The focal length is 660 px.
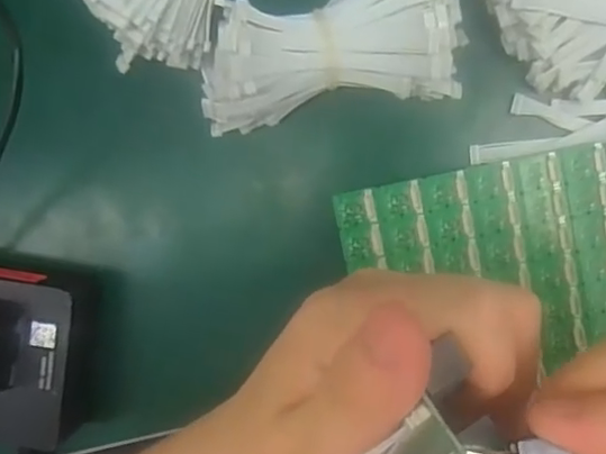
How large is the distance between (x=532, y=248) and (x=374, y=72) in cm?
11.0

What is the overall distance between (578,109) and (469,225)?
77 millimetres

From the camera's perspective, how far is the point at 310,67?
0.919 feet

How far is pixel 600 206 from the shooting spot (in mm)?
291

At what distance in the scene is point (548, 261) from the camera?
29.7 cm

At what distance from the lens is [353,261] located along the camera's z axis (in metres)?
0.31

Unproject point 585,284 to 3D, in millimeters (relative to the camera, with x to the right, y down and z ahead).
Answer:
(134, 27, 297)

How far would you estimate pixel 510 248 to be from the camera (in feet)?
0.97

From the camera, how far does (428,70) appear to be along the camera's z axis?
267mm

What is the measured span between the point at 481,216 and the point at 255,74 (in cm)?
11.8

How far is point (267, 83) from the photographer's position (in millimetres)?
274

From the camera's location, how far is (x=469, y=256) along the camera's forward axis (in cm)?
29.9

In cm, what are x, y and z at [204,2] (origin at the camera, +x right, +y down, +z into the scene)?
(-3.9, -9.2, 28.2)

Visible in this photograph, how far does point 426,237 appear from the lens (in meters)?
0.30

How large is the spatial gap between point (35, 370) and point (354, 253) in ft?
0.50

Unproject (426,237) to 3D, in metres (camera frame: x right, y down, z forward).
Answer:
(0.058, 0.005, 0.300)

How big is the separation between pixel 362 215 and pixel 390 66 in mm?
69

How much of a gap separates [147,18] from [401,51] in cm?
10.1
